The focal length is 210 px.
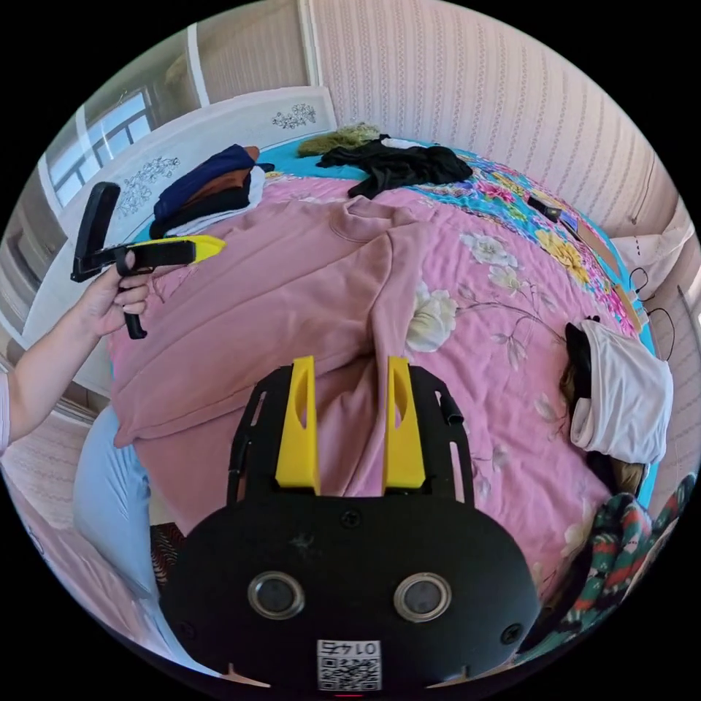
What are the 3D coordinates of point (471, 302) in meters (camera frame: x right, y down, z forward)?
(0.179, -0.079, 0.261)

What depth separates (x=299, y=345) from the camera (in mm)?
254

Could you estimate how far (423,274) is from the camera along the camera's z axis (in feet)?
0.95

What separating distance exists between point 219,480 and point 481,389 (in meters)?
0.33

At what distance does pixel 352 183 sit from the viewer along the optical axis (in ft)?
1.48

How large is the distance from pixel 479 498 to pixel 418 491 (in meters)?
0.18

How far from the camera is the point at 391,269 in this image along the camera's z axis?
272 millimetres

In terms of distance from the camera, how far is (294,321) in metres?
0.28

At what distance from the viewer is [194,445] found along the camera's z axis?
208 millimetres

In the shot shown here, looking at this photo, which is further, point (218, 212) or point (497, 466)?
point (218, 212)

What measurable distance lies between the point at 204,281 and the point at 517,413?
0.54 m

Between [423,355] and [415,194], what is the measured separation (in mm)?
451

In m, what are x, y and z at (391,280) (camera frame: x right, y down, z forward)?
(0.059, -0.105, 0.263)

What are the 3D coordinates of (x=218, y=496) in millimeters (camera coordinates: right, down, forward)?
(-156, 168, 185)

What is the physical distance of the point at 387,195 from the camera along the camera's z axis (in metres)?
0.40

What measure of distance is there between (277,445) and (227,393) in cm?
20.6

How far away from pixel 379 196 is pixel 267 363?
1.490 feet

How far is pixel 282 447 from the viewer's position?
0.07 meters

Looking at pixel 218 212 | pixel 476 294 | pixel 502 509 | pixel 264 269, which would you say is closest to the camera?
pixel 502 509

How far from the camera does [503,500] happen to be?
15.3cm

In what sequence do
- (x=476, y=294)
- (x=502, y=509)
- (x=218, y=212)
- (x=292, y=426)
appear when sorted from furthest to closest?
(x=218, y=212)
(x=476, y=294)
(x=502, y=509)
(x=292, y=426)

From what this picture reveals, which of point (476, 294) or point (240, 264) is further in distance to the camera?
point (240, 264)

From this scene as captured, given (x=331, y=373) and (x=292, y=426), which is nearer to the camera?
(x=292, y=426)
